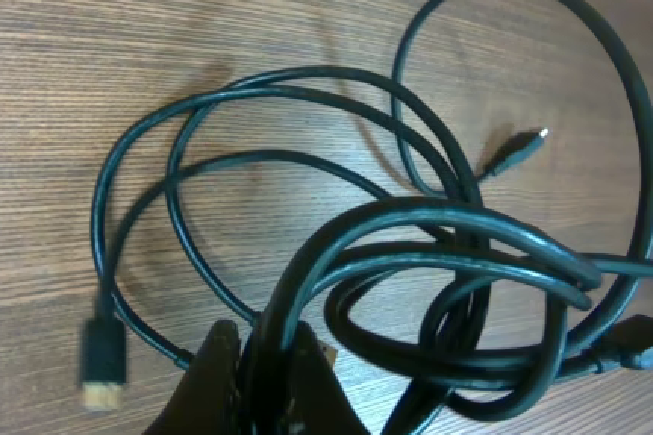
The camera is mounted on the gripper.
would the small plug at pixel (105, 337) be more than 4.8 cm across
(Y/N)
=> N
